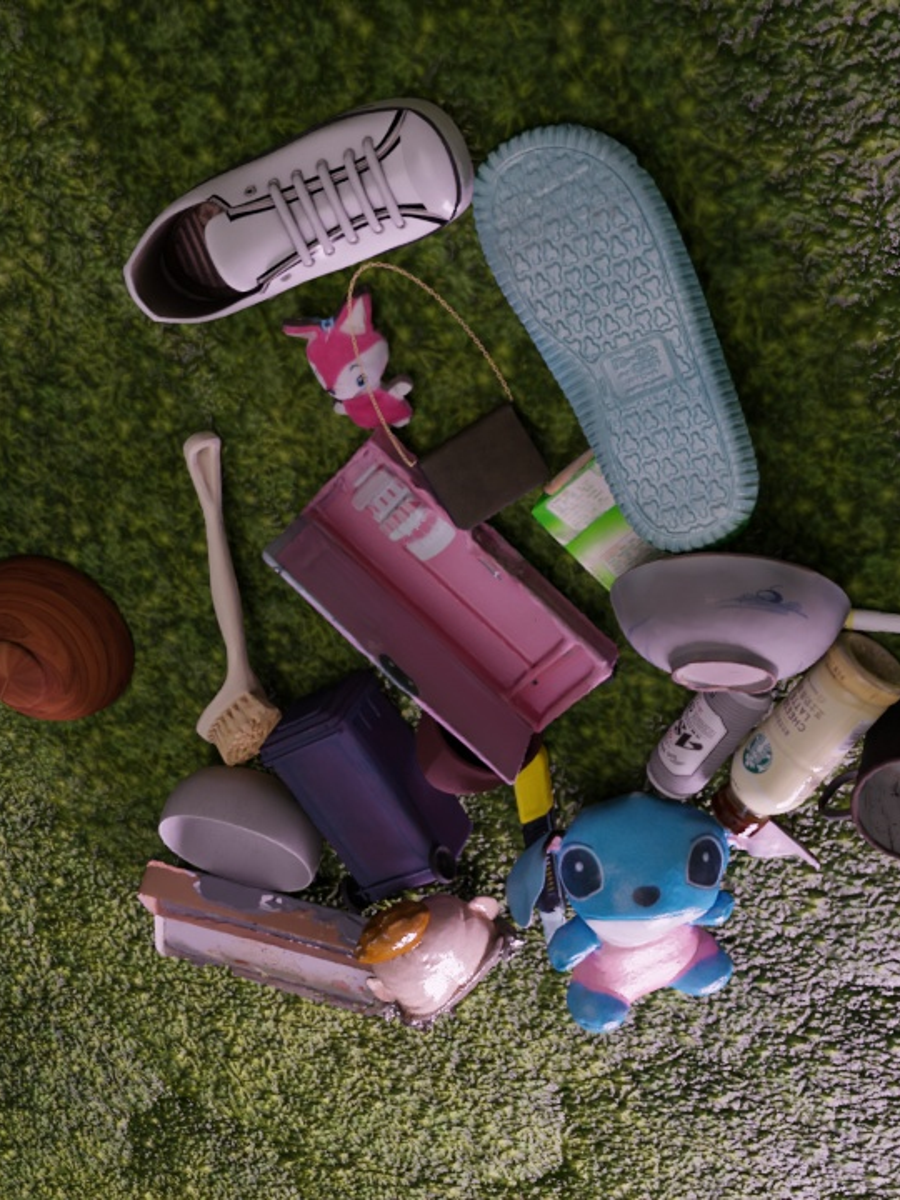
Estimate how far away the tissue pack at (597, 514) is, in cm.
100.3
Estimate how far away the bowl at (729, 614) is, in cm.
97.0
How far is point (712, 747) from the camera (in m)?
1.04
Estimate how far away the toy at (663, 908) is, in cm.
112.9
